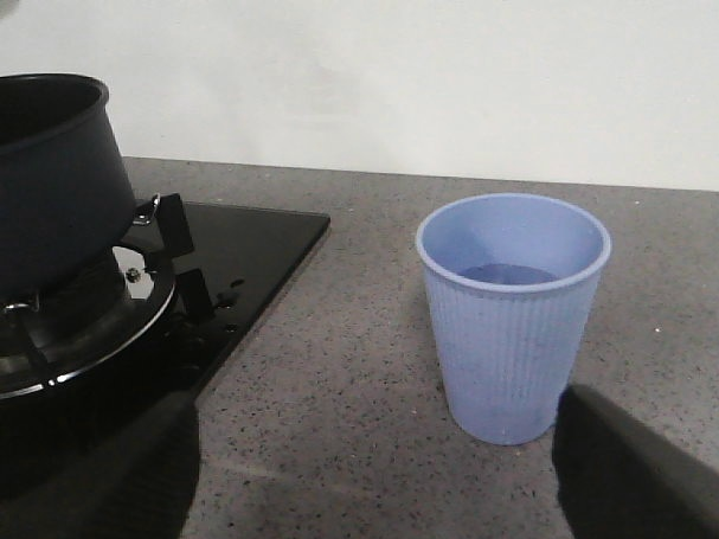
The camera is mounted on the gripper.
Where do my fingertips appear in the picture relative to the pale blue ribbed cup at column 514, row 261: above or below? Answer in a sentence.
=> In the picture, the fingertips are below the pale blue ribbed cup at column 514, row 261.
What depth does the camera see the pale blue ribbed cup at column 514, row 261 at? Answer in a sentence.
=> The z-distance from the camera to the pale blue ribbed cup at column 514, row 261 is 30.0 cm.
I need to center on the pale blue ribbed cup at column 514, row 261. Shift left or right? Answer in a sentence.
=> The pale blue ribbed cup at column 514, row 261 lies to the gripper's right.
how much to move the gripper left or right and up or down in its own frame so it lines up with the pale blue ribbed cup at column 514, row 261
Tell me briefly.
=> Move 7.0 cm right and 2.9 cm down.
